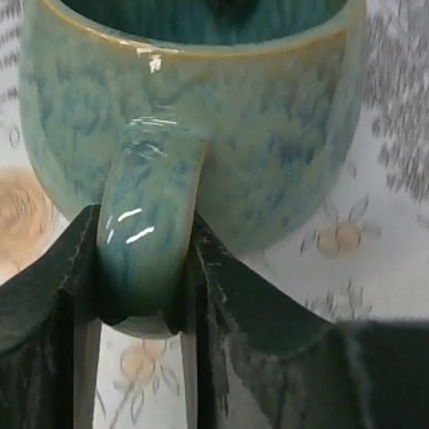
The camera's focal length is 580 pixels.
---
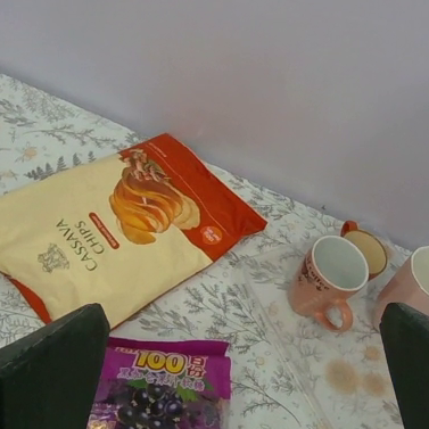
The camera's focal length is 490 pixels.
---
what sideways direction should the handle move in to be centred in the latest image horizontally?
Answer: left
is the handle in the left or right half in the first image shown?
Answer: left
